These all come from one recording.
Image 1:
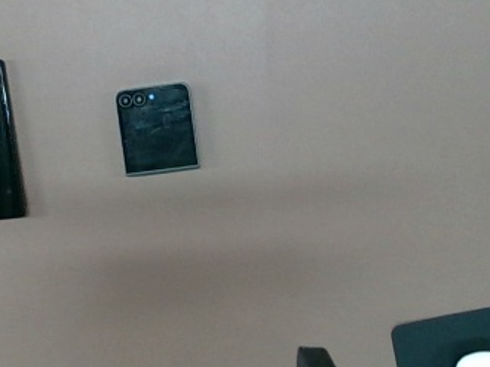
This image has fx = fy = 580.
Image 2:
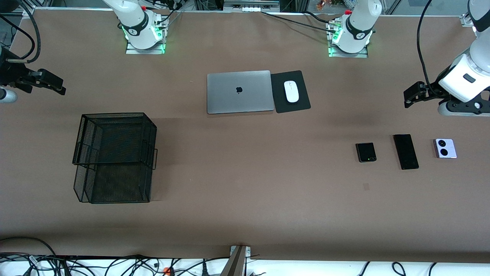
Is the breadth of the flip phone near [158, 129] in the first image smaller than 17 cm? Yes
